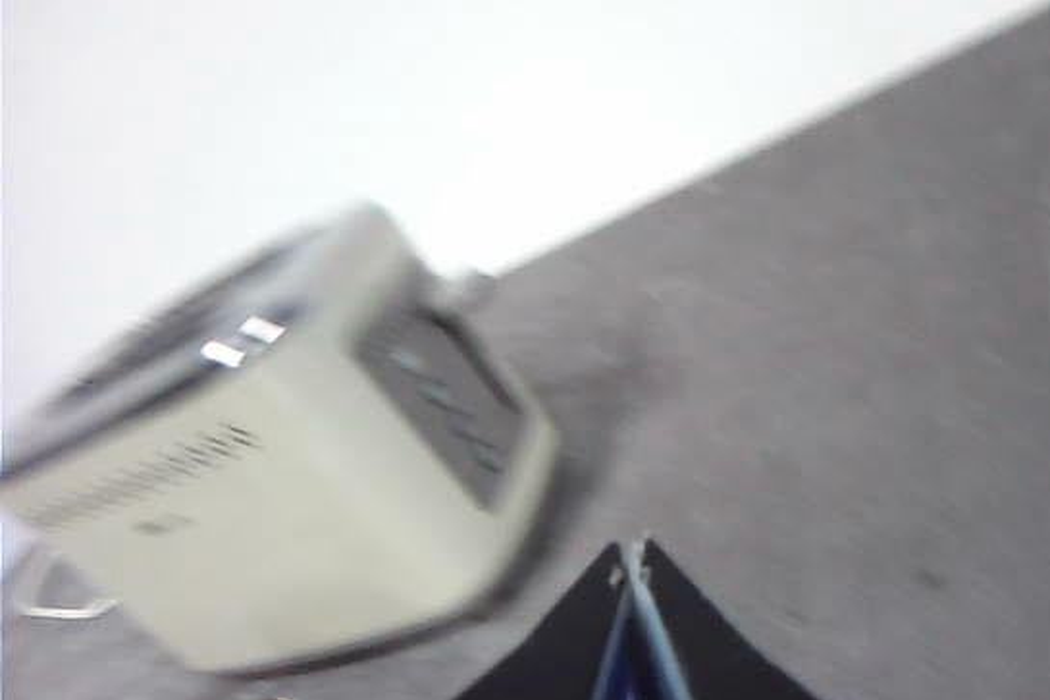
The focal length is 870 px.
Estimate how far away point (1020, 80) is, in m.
0.594
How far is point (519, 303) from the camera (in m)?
0.772
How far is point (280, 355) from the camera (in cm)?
35.2
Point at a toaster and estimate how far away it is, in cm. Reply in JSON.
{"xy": [291, 467], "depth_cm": 37.1}
